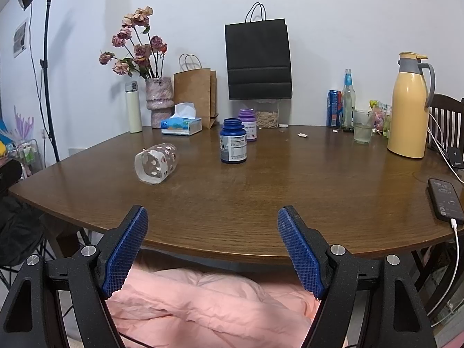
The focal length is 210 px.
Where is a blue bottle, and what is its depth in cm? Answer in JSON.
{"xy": [232, 141], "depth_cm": 47.5}
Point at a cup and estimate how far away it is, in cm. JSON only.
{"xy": [156, 163], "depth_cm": 40.0}
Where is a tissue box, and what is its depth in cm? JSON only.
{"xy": [181, 125], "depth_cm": 79.4}
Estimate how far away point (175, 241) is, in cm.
24.7
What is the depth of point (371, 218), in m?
0.24
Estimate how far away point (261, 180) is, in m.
0.40
